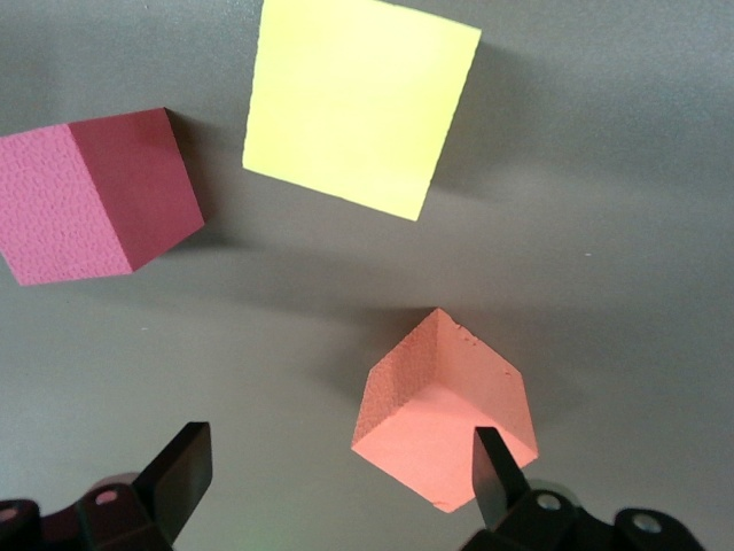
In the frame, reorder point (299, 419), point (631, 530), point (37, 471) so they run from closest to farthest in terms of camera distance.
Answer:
point (631, 530) < point (299, 419) < point (37, 471)

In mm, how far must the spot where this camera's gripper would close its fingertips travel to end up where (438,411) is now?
47

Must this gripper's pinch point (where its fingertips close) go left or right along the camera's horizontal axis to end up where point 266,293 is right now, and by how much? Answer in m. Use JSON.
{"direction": "left", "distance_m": 0.047}

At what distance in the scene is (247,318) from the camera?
0.256 meters

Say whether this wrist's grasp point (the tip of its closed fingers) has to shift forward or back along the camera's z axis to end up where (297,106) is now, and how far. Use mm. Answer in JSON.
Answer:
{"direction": "back", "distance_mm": 24}

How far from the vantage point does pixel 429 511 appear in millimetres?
308

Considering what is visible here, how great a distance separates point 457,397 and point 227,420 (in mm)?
179

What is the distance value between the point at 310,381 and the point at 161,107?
0.550 ft

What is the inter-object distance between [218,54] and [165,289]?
0.434ft

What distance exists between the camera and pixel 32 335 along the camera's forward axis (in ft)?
0.950

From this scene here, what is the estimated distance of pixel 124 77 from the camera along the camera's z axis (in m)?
0.205

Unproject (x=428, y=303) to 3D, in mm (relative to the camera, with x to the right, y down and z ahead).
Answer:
(30, 12, 234)

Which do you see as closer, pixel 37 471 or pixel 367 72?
pixel 367 72

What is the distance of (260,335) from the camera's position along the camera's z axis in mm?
260

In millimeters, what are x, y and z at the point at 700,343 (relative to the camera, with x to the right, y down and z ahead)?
(164, 32, 220)

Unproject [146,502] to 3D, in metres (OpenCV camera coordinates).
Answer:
(-0.057, 0.056, 0.112)

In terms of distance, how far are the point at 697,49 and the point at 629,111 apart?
1.13 inches

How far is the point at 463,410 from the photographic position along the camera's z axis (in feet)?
0.614

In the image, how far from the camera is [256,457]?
31.0 cm

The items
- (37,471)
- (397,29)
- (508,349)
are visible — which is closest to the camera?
(397,29)

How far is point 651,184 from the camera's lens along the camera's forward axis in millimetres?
190

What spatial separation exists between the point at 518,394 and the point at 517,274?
0.060m

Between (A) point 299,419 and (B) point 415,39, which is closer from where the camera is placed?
(B) point 415,39

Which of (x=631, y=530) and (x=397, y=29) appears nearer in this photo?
(x=631, y=530)

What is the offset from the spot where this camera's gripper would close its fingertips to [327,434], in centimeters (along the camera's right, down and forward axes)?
(-1.8, 3.8, 12.4)

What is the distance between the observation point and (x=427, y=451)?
0.201 meters

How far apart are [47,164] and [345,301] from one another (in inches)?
5.61
